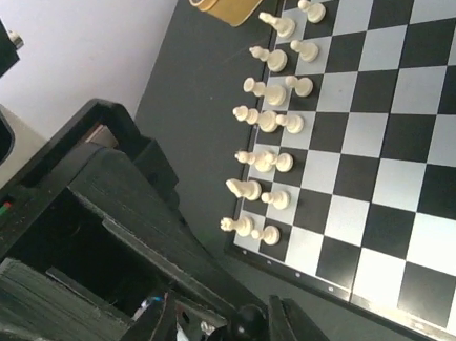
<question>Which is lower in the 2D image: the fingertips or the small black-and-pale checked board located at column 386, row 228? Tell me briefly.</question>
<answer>The fingertips are lower in the 2D image.</answer>
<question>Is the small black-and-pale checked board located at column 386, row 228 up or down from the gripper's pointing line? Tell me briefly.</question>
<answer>The gripper should go down.</answer>
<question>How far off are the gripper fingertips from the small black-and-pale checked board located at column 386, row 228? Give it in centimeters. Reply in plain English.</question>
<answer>Straight-line range from the fingertips to the small black-and-pale checked board: 21.2 centimeters.</answer>
